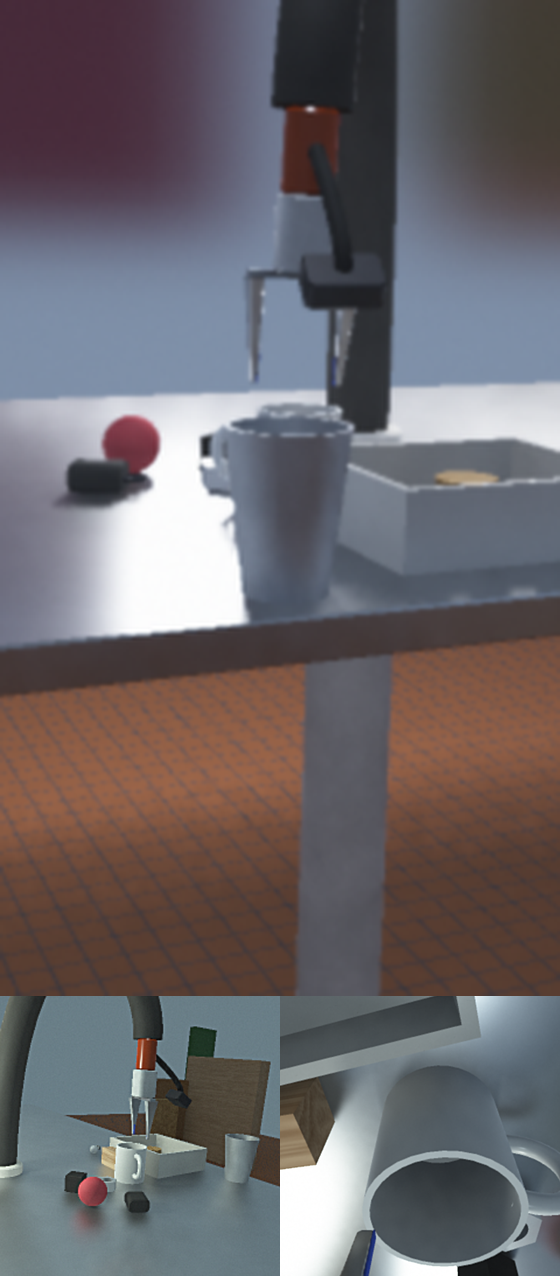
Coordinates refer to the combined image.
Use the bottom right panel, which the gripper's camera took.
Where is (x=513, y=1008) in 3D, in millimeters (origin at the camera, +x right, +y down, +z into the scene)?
(46, -64, 167)

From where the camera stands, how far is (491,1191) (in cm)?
17.5

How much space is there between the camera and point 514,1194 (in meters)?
0.148

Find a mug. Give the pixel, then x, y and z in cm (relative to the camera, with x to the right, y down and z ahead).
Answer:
[452, 1191], at (1.9, 3.2, 19.5)

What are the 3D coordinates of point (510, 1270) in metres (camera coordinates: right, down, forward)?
(0.070, 0.105, 0.265)

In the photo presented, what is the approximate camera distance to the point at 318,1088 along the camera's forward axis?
0.616 ft

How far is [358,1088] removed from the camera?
194 mm

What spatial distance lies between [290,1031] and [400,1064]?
5.9 centimetres

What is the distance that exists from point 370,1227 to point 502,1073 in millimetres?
108

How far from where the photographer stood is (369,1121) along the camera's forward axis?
0.206 m

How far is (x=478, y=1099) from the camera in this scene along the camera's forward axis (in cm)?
16.2

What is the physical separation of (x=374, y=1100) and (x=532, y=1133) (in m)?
0.099

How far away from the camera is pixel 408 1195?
18.6 cm

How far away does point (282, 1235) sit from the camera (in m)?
0.267

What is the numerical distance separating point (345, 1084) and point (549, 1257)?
21.4cm
